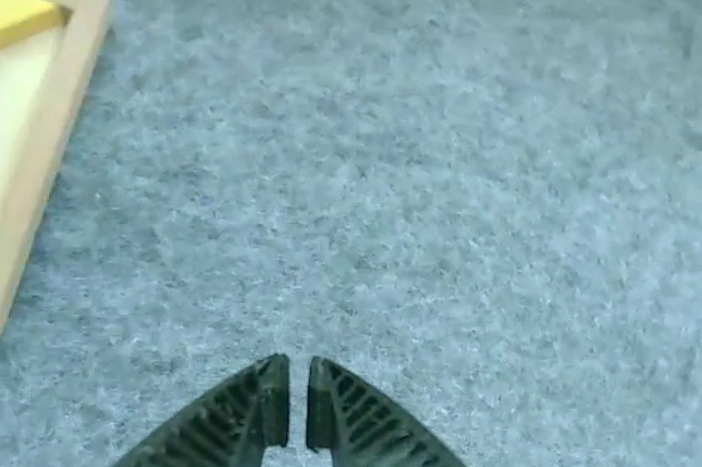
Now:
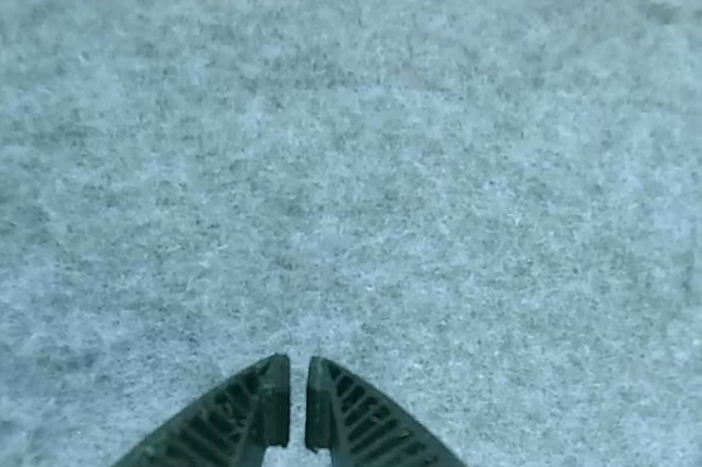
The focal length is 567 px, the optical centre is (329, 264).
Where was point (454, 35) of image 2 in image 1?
[519, 135]
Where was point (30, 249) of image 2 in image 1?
[140, 265]
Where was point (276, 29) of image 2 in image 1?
[371, 109]
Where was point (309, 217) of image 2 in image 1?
[373, 272]
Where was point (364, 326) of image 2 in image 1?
[405, 371]
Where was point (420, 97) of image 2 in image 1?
[482, 184]
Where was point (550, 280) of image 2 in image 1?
[568, 355]
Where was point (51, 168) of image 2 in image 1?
[168, 199]
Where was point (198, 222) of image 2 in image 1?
[281, 263]
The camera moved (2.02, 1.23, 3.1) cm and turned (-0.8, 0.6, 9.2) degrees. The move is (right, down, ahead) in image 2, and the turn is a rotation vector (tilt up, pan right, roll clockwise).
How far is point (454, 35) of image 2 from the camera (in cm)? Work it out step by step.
Match in image 1: (519, 135)
Lens distortion: small
Corrected for the turn = (519, 135) rotated by (0.8, -0.6, -9.2) degrees = (489, 99)
Parallax in y = 99 - 35 = 64 px
Pixels from centre = 99 - 264 = -165 px
Depth = (focal length * move down - pixels from centre * move ahead) / parallax = (567 * 1.23 - (-165) * 3.1) / 64 = (697.41 - (-511.5)) / 64 = 1208.91 / 64 = 18.9 cm
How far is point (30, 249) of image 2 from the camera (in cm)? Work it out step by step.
Match in image 1: (140, 265)
Lens distortion: small
Corrected for the turn = (140, 265) rotated by (0.8, -0.6, -9.2) degrees = (135, 288)
Parallax in x = 135 - 30 = 105 px
Pixels from centre = 135 - 329 = -194 px
Depth = (focal length * move right - pixels from centre * move ahead) / parallax = (567 * 2.02 - (-194) * 3.1) / 105 = (1145.34 - (-601.4)) / 105 = 1746.74 / 105 = 16.6 cm
